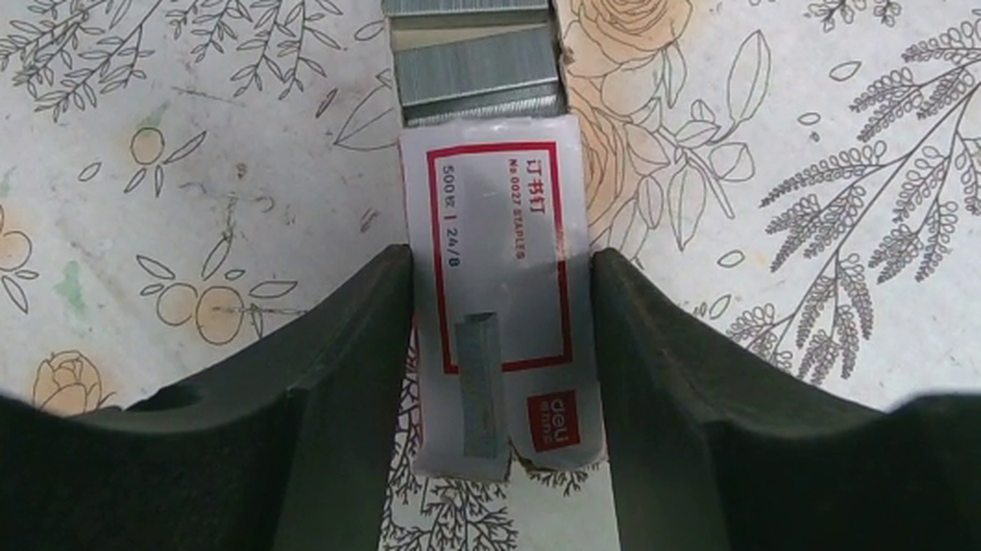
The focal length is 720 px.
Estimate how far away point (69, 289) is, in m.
0.160
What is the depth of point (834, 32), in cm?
15.5
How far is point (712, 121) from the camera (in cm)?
15.5
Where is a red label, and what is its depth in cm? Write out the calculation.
Pixel: (557, 409)
Opposite edges: (550, 395), (559, 448)
Span in the image = sqrt((559 - 550)^2 + (448 - 395)^2) = 54 px
True span ≈ 1.1 cm
Distance = focal length * true span / span in the image = 720 * 1.1 / 54 = 14.7 cm
